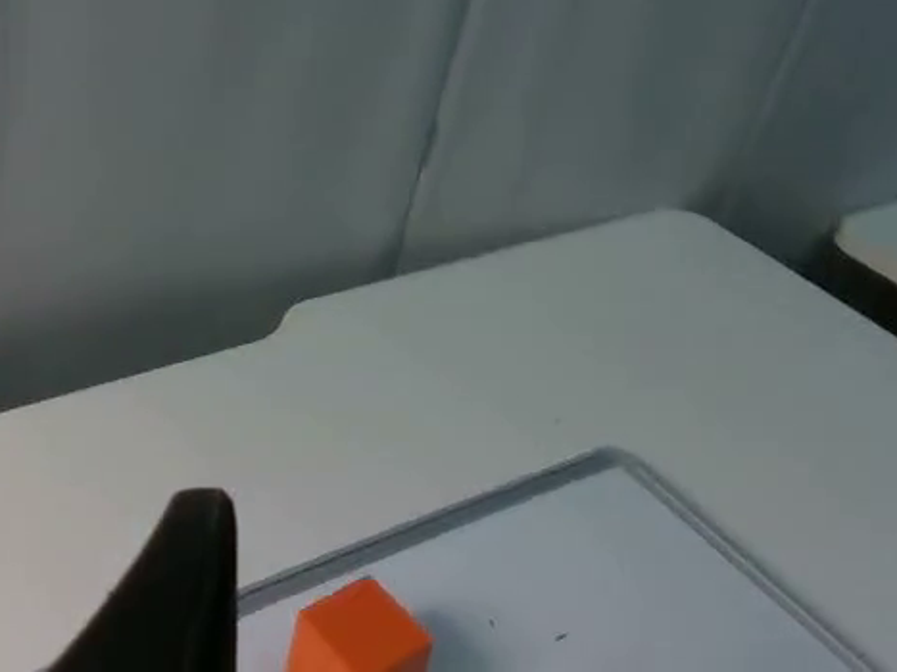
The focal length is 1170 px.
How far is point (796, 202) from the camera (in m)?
1.279
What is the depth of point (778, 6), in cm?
106.6
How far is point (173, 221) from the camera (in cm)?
83.0
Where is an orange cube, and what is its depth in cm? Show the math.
Location: (352, 632)
Opposite edges: (296, 624), (419, 624)
Size in pixels = 419 - 296 = 123 px
True size ~ 6.1 cm
Depth = focal length * true size / size in pixels = 1170 * 6.1 / 123 = 58.0 cm
